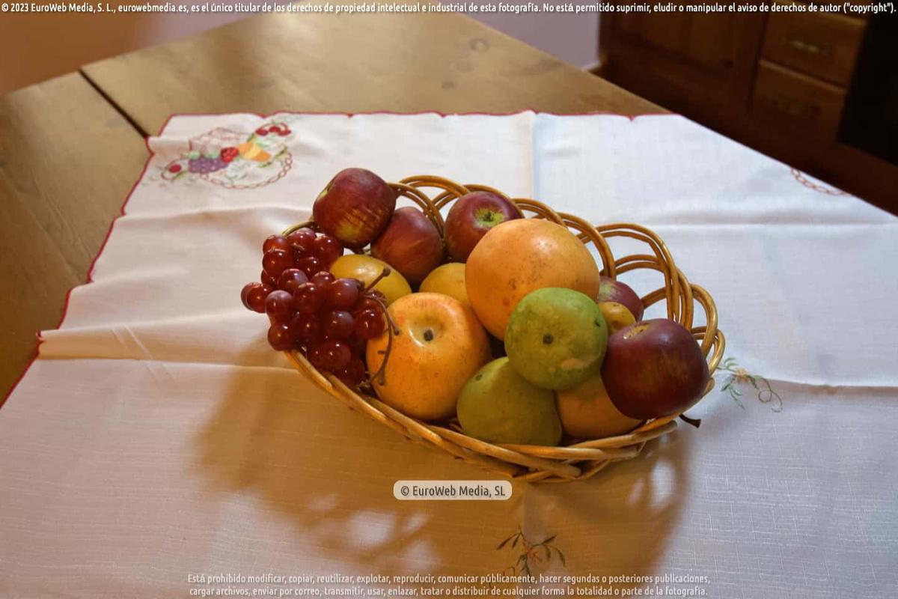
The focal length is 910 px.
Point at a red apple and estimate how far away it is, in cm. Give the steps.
Position in the image: (654, 369)
Endpoints: (602, 373), (706, 365)
Apparent size = √((706 − 602)² + (373 − 365)²) = 104 px
Real size ≈ 6.9 cm
Depth = focal length × real size / apparent size = 910 × 6.9 / 104 = 60.4 cm
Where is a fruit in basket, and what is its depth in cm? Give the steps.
Position in the image: (525, 269)
Endpoints: (468, 288), (584, 247)
Apparent size = √((584 − 468)² + (288 − 247)²) = 123 px
Real size ≈ 9.0 cm
Depth = focal length × real size / apparent size = 910 × 9.0 / 123 = 66.6 cm
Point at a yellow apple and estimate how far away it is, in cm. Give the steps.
Position in the image: (427, 355)
Endpoints: (402, 412), (453, 298)
Apparent size = √((453 − 402)² + (412 − 298)²) = 125 px
Real size ≈ 8.9 cm
Depth = focal length × real size / apparent size = 910 × 8.9 / 125 = 64.8 cm
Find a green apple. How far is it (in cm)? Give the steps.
Position in the image: (556, 338)
Endpoints: (511, 364), (601, 311)
Apparent size = √((601 − 511)² + (364 − 311)²) = 104 px
Real size ≈ 6.9 cm
Depth = focal length × real size / apparent size = 910 × 6.9 / 104 = 60.4 cm
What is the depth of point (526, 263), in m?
0.660
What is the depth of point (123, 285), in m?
0.854
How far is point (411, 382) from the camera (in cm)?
64.3
